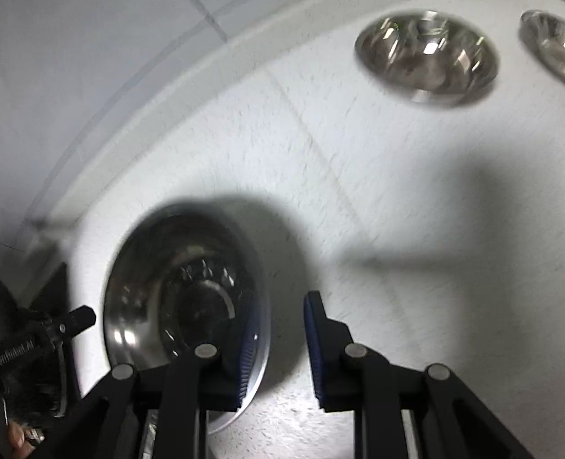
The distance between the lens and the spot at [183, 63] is 26.0 centimeters.
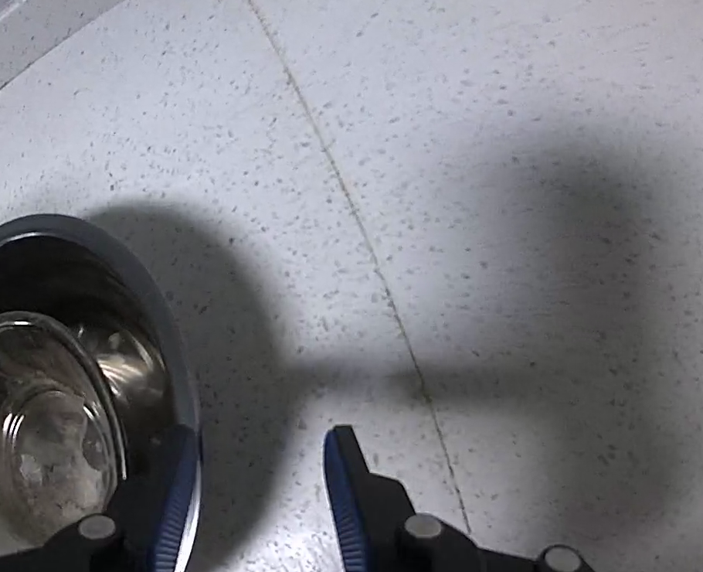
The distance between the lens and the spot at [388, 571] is 7.1 centimeters.
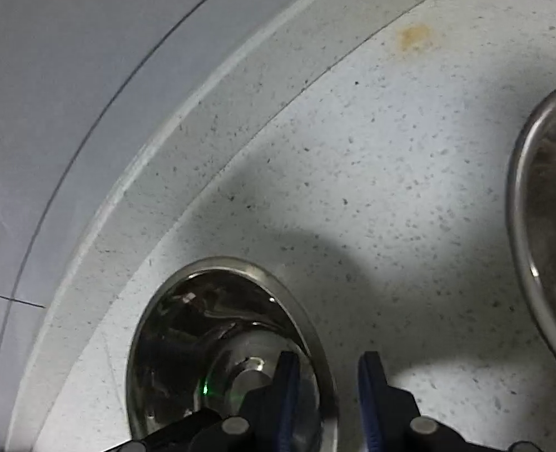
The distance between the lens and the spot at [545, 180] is 9.4 centimeters.
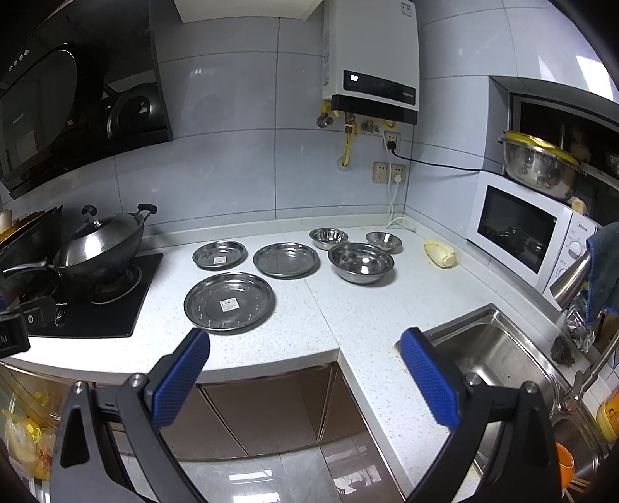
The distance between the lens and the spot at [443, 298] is 57.8 centimeters.
